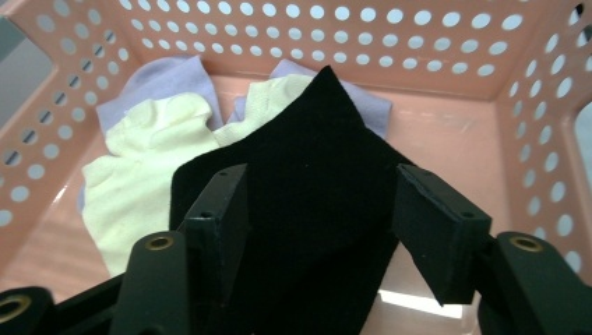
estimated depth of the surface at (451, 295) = 7.2 centimeters
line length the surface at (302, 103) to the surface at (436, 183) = 10.5 centimeters
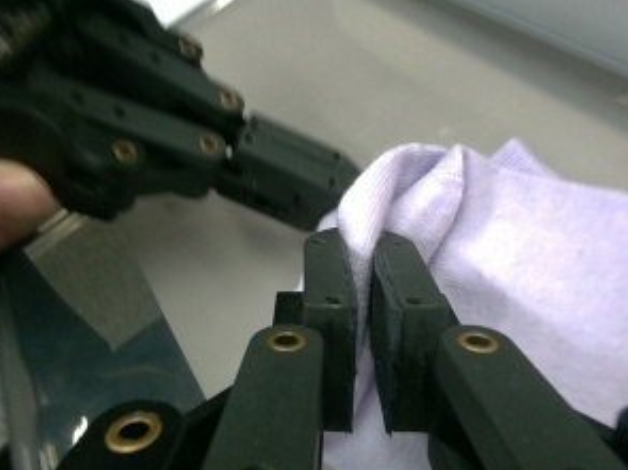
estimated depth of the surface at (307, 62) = 21.8 centimeters
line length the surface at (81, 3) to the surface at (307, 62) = 10.8 centimeters
